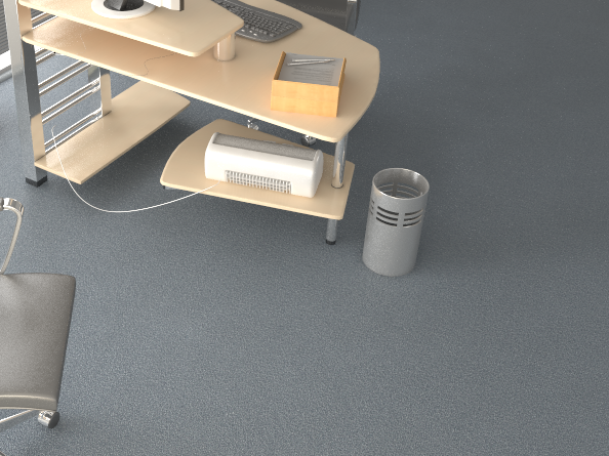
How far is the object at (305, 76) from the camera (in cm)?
318.0
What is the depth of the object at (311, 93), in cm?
321.1
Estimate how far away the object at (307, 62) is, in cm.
325.0
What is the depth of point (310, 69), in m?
3.19
